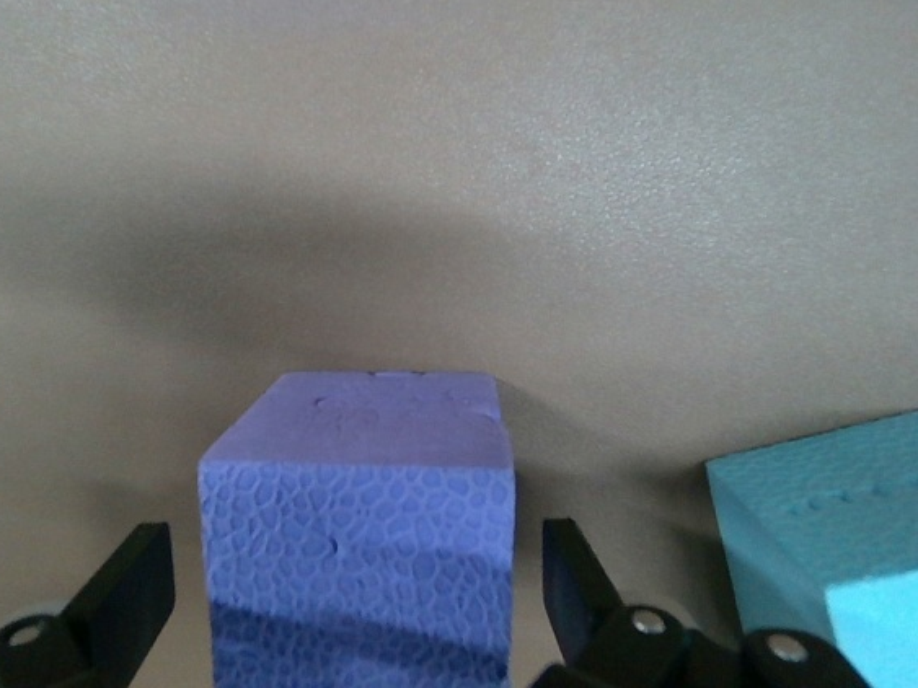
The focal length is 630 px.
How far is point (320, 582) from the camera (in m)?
0.11
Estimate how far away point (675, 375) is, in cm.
16.4
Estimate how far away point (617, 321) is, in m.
0.16
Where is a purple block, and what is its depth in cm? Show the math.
Position in the image: (357, 493)
Edges: (203, 530), (512, 530)
Apparent size = 512 − 203 = 309 px
Real size ≈ 5.5 cm
Distance from the camera = focal length × real size ÷ apparent size = 630 × 5.5 ÷ 309 = 11.2 cm
